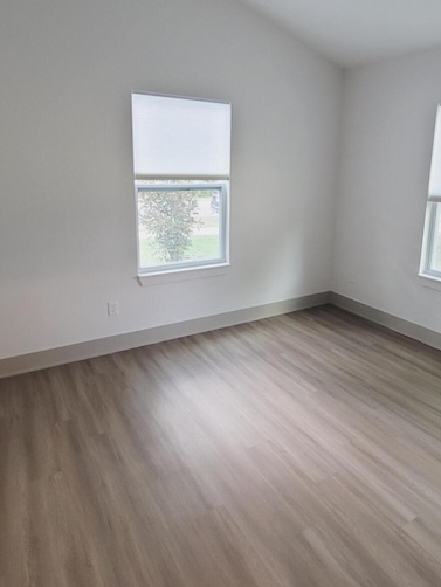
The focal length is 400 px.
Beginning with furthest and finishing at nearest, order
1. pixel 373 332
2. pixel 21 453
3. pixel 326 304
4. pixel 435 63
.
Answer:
pixel 326 304
pixel 373 332
pixel 435 63
pixel 21 453

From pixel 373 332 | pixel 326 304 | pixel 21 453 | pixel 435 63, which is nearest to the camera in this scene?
pixel 21 453

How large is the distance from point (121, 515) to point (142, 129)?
8.64 feet

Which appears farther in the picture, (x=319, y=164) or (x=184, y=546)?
(x=319, y=164)

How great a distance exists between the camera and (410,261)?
363 centimetres

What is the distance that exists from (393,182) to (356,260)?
0.94m

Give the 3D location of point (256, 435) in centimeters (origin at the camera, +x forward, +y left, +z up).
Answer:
(251, -23, -83)

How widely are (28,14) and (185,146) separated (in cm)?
140

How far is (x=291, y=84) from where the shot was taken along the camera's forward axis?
3678 millimetres

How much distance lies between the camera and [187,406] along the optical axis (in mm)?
2831

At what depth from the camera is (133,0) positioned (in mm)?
2869

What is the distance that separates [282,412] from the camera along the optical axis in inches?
107

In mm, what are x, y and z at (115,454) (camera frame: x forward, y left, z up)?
(2420, 568, -871)

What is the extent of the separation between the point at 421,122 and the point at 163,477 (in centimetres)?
337

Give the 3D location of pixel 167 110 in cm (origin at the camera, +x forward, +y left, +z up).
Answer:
(323, 43, 155)

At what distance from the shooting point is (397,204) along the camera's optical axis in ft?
11.9

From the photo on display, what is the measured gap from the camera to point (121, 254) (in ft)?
11.2

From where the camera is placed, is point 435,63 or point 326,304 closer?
point 435,63

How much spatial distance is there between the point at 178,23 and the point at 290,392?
3.03 meters

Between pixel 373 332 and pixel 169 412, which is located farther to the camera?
pixel 373 332

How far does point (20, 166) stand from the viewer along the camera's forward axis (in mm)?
2891

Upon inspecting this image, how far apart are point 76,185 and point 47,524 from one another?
2181 millimetres

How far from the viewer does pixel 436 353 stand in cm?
345
